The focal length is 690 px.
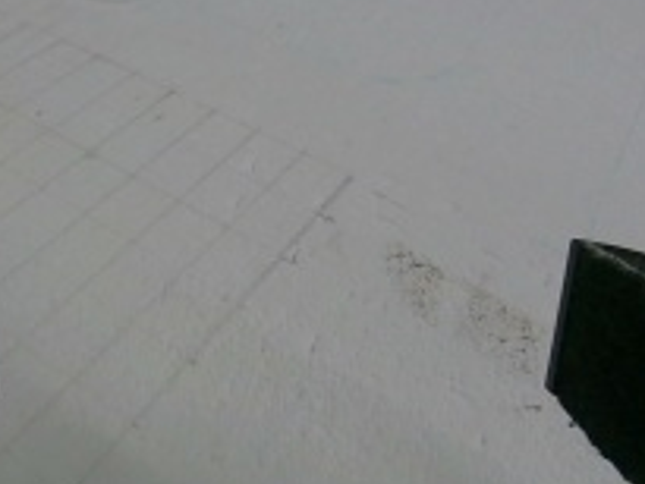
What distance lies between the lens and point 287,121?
10.23 inches

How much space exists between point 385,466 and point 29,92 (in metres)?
0.185

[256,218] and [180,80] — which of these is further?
[180,80]

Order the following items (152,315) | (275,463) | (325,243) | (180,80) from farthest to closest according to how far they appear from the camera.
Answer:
(180,80), (325,243), (152,315), (275,463)

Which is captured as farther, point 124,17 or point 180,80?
point 124,17

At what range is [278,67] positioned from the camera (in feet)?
0.931

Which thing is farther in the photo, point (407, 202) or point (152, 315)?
point (407, 202)

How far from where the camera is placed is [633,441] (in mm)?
89

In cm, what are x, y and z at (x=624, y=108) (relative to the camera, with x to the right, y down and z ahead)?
(11.9, -5.4, 30.2)

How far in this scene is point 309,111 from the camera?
0.266 m

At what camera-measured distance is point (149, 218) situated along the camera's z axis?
212 millimetres

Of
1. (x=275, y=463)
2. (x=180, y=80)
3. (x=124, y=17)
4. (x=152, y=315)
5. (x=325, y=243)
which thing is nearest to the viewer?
(x=275, y=463)

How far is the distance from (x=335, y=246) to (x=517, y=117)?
0.359ft

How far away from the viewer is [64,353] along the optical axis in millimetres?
172

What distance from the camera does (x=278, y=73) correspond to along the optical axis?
28.0 centimetres

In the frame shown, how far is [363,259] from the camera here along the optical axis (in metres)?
0.217

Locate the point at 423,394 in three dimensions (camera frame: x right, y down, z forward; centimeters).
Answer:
(2.5, 4.0, 18.6)

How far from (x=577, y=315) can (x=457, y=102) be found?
0.201m

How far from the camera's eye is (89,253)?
0.647 feet

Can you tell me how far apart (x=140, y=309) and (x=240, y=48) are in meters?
0.145

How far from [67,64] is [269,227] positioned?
116 mm

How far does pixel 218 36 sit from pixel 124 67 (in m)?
0.047

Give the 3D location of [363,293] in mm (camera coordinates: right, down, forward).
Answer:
(11, 15, 207)
